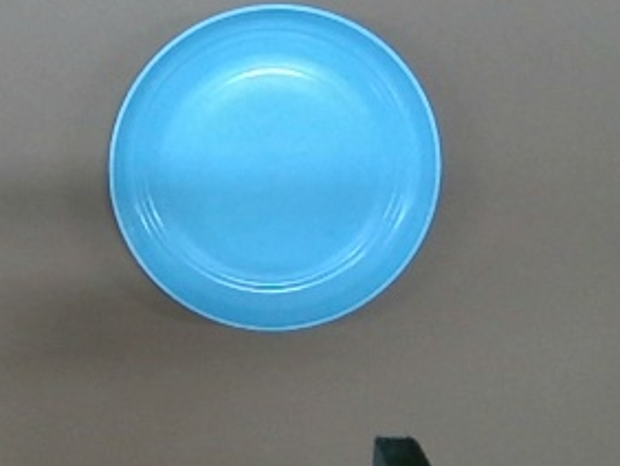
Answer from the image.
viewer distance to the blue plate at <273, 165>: 0.53 m
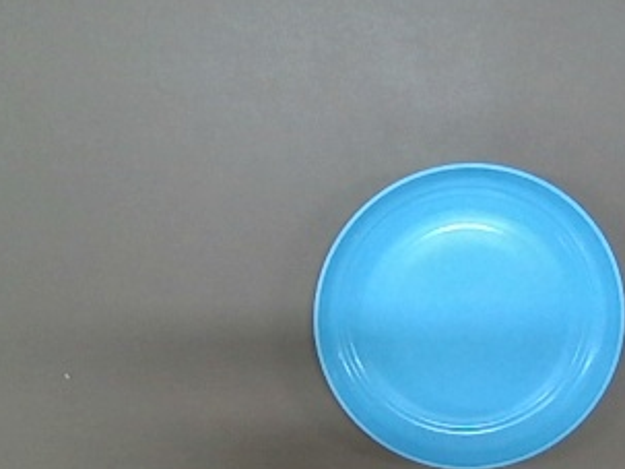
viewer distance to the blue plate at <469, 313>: 0.52 m
